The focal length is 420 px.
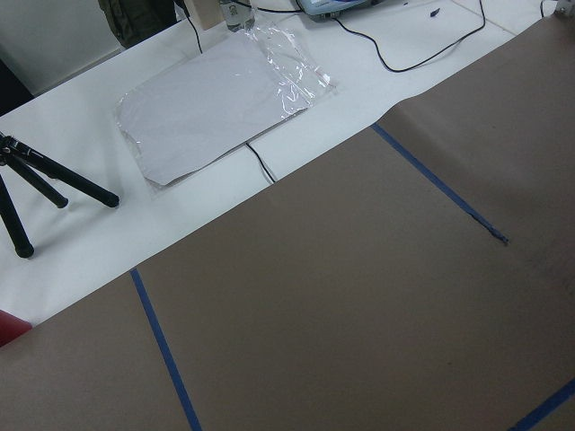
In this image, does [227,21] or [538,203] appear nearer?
[538,203]

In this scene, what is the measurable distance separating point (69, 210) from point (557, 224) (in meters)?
0.789

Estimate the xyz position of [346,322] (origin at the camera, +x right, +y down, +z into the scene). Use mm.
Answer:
(66, 119, 475)

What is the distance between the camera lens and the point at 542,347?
1.385ft

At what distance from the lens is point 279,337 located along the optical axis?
1.578ft

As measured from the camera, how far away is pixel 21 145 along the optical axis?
0.657m

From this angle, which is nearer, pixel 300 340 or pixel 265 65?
pixel 300 340

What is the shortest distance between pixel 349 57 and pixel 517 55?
13.19 inches

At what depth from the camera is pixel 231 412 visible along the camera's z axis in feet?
1.468

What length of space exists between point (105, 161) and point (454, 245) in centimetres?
68.0

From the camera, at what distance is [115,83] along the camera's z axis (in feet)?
3.216

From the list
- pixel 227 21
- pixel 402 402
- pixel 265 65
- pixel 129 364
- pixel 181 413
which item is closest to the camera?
pixel 402 402

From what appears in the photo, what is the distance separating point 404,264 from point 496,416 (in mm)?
178

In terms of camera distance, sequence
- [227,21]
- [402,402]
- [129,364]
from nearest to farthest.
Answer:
[402,402]
[129,364]
[227,21]

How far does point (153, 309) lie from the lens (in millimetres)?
532

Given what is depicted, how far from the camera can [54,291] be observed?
69.7 centimetres

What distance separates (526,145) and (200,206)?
0.509 metres

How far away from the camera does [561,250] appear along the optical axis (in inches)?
18.48

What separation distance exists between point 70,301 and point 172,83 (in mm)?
508

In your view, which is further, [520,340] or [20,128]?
[20,128]

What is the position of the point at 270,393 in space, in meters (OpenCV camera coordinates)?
(-0.018, 0.189, 0.450)

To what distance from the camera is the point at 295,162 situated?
0.750 m

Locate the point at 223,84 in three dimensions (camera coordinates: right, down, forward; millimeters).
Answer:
(-138, -284, 892)
